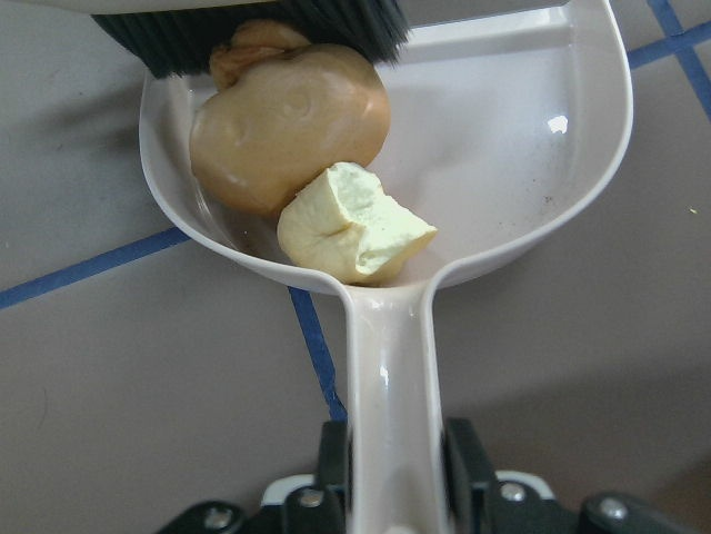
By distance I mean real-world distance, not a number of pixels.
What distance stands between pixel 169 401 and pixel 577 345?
8.38 inches

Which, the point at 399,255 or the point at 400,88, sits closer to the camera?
the point at 399,255

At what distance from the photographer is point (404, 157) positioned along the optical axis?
273mm

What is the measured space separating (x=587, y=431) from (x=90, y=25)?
36.5 centimetres

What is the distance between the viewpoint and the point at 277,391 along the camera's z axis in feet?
0.885

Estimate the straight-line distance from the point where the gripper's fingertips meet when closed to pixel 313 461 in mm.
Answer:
115

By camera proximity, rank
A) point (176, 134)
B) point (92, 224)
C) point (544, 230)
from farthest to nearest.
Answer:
point (92, 224)
point (176, 134)
point (544, 230)

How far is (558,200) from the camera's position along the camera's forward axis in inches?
9.75

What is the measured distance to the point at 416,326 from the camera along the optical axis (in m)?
0.169

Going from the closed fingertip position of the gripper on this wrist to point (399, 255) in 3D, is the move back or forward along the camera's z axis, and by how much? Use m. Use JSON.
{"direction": "forward", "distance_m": 0.051}

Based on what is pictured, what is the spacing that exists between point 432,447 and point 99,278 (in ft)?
0.736

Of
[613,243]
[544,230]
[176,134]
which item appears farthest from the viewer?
[613,243]

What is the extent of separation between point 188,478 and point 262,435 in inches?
1.77

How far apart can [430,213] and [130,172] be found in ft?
0.571

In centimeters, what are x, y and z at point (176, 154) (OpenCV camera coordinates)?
(-8.4, -5.2, 23.9)

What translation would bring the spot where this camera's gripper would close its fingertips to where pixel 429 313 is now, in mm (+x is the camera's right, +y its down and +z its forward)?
(12, -43, 8)

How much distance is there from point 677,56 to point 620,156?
135 mm

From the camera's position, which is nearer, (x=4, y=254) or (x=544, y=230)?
(x=544, y=230)

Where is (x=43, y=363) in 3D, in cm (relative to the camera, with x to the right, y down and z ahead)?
(-17.4, 5.3, 28.6)

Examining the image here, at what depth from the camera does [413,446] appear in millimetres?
153

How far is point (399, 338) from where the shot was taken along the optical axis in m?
0.169

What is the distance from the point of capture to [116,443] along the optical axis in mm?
274

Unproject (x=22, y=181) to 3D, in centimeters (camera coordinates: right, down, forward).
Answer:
(-19.9, -5.0, 30.5)

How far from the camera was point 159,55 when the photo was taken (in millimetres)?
229

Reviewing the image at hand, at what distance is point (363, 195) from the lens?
0.212m

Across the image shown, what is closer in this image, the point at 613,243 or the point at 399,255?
the point at 399,255

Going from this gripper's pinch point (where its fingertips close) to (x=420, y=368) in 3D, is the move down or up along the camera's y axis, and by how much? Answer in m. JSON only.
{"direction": "up", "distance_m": 0.026}
